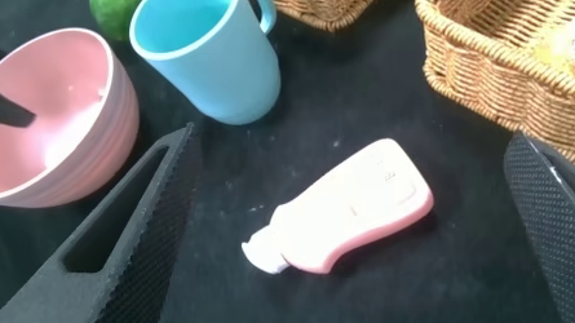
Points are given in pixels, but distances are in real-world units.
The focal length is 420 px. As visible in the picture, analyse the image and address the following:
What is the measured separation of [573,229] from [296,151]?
8.96 inches

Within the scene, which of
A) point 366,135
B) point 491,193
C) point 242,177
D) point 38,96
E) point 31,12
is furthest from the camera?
point 31,12

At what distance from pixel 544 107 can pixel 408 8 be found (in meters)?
0.156

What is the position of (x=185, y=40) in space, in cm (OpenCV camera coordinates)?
(-7.5, -8.9, 31.8)

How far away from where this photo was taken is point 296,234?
0.818 ft

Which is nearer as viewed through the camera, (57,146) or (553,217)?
(553,217)

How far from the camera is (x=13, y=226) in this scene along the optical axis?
0.373 meters

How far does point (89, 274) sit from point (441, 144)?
9.23 inches

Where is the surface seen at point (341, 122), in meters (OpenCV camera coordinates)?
(0.040, -0.029, 0.305)

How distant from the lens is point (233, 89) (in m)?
0.295

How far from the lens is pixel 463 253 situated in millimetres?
232

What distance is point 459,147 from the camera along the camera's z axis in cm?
26.2

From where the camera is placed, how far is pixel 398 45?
318 millimetres

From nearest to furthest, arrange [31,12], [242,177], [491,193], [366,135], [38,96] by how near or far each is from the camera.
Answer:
[491,193], [366,135], [242,177], [38,96], [31,12]

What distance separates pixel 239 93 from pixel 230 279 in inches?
4.99

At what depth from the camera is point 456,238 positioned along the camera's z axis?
237mm

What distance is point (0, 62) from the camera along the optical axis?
36.8 centimetres

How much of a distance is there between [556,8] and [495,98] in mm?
98

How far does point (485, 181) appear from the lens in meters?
0.246

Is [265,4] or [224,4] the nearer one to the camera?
[224,4]

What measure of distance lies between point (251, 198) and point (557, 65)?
207 mm

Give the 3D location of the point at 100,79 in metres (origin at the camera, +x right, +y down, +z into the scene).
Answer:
(-0.161, -0.071, 0.375)

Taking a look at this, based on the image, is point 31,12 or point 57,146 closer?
point 57,146
